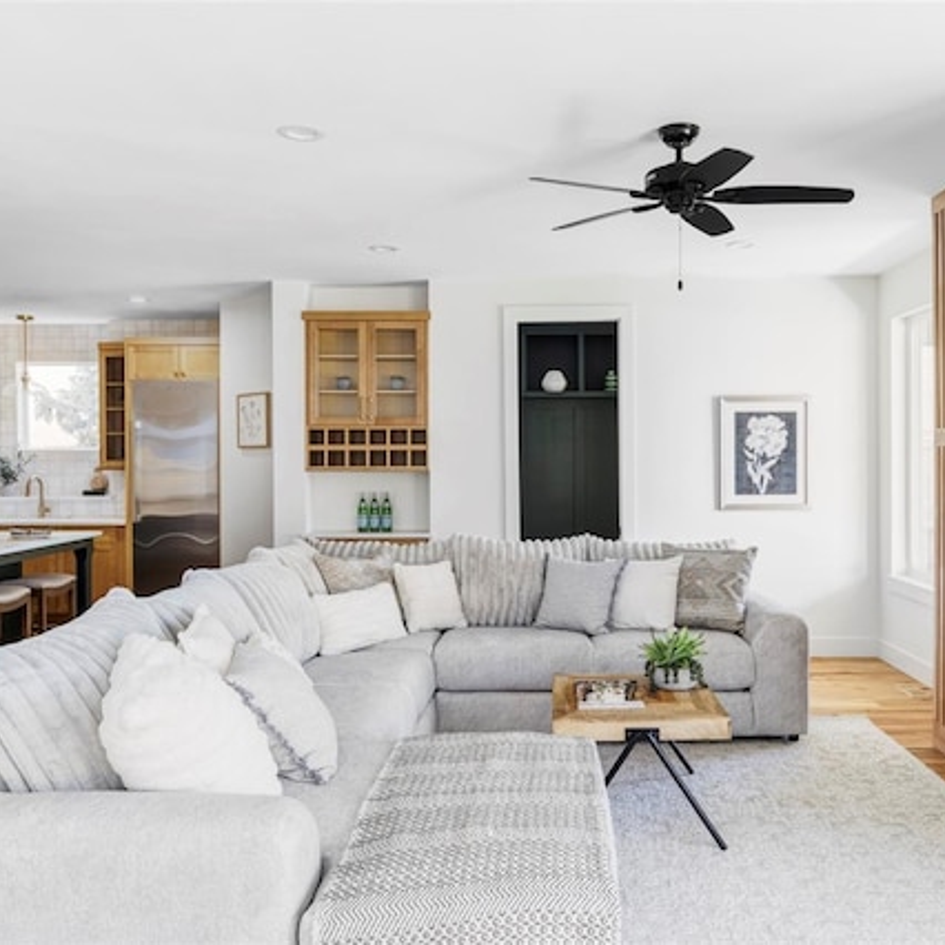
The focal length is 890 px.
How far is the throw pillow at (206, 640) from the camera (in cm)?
266.8
